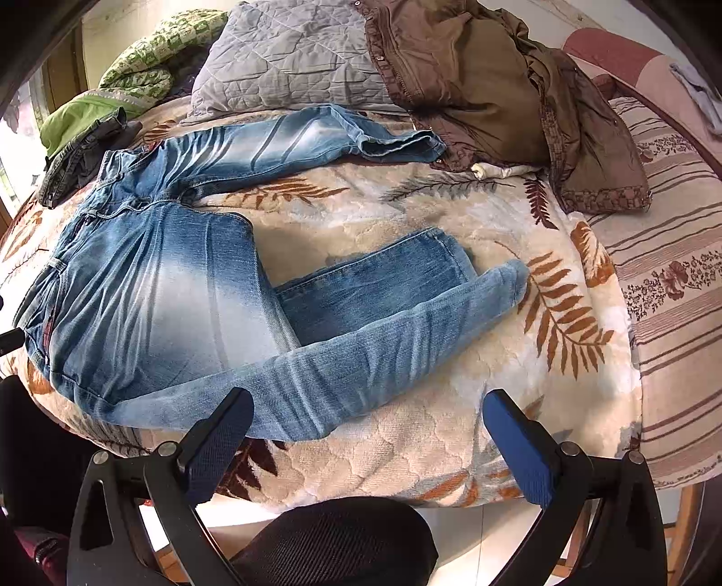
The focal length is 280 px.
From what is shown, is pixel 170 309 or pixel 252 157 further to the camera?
pixel 252 157

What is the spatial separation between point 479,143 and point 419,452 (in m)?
0.425

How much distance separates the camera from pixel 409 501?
0.172m

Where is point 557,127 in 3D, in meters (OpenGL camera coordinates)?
(0.304, 0.287, -0.288)

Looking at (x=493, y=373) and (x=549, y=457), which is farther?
(x=493, y=373)

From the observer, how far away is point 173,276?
197 mm

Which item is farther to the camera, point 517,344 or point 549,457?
point 517,344

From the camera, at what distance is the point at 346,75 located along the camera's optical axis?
353 millimetres

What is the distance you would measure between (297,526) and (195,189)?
1.116 ft

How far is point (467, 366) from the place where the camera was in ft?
0.681

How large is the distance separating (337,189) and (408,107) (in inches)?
8.08

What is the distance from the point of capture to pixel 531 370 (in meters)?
0.213

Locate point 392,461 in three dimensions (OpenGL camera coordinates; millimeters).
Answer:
(19, -107, -173)

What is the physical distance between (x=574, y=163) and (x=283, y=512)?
0.585 m

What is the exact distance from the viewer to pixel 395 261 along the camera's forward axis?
9.49 inches

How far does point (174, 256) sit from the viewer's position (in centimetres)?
20.3

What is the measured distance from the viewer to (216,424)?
7.9 centimetres

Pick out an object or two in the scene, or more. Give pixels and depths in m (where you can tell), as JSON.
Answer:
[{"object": "grey quilted pillow", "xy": [289, 59]}, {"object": "brown jacket", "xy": [497, 90], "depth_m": 0.282}, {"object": "striped sheet", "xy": [668, 271]}, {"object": "jeans", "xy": [172, 289], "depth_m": 0.193}, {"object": "leaf-patterned blanket", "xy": [406, 217], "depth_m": 0.270}]
